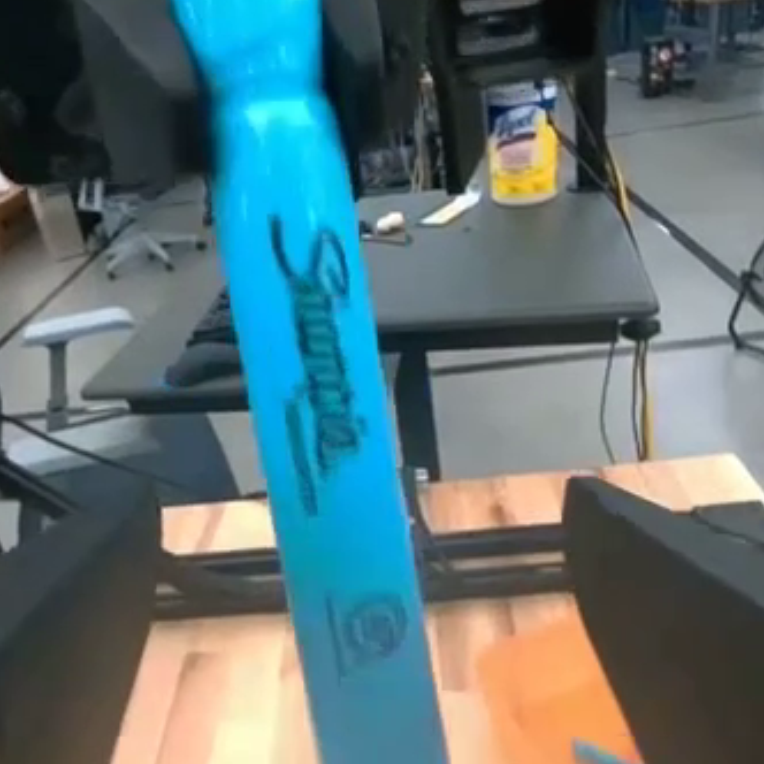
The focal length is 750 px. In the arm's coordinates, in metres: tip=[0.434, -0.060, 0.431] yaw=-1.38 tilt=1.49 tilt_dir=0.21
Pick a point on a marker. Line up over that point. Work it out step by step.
Marker: pixel (304, 401)
Where the gripper would land: (369, 508)
Gap right in the image: about -0.006 m
Gap up in the image: about -0.014 m (as if seen from straight overhead; perspective puts the point's pixel above the landing spot)
Image right, in the arm's axes = (cos(yaw), sin(yaw)) = (cos(-1.38), sin(-1.38)) = (0.190, -0.982)
Image up, in the arm's axes = (-sin(yaw), cos(yaw)) = (0.982, 0.190)
Move = gap right * image right + gap up * image up = -0.006 * (0.190, -0.982) + (-0.014) * (0.982, 0.190) = (-0.015, 0.003) m
Goal = tip + move = (0.434, -0.060) + (-0.015, 0.003) = (0.419, -0.057) m
Distance to move = sqrt((-0.015)^2 + 0.003^2) = 0.015 m
Lined up before the move (within 0.02 m)? 0.015 < 0.02, so yes
